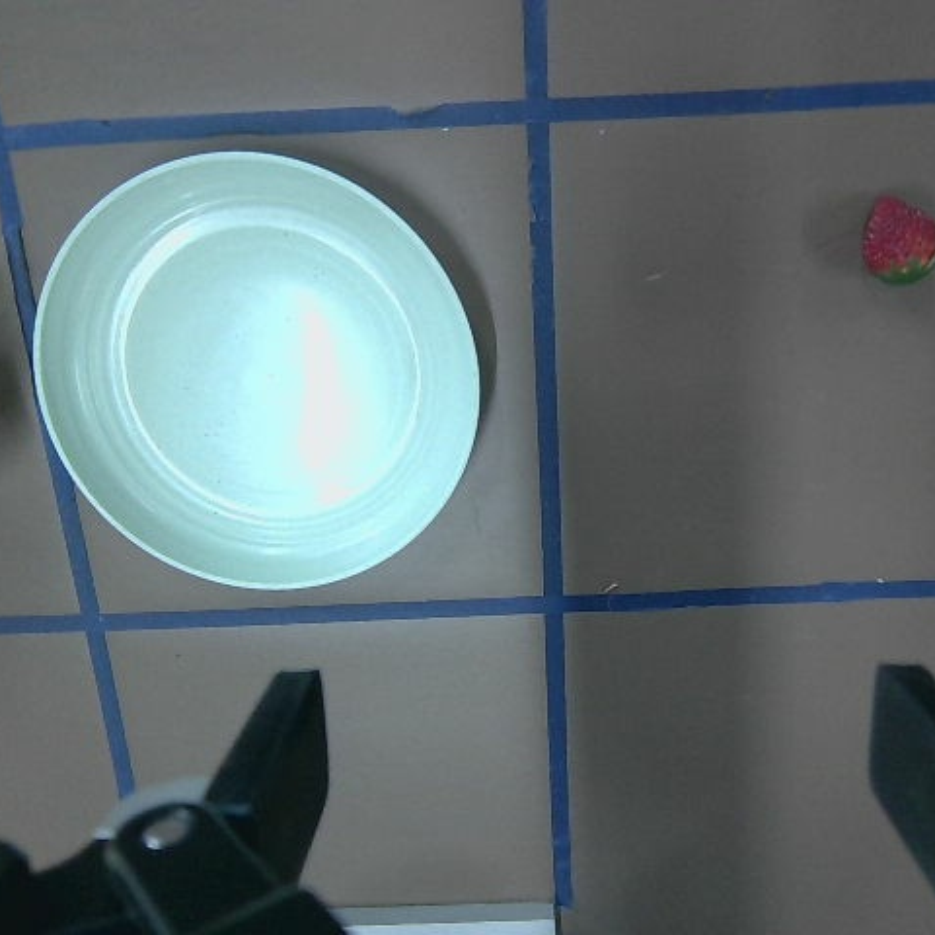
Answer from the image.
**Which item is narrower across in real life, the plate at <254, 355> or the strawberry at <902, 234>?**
strawberry

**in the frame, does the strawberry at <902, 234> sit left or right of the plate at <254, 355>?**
right

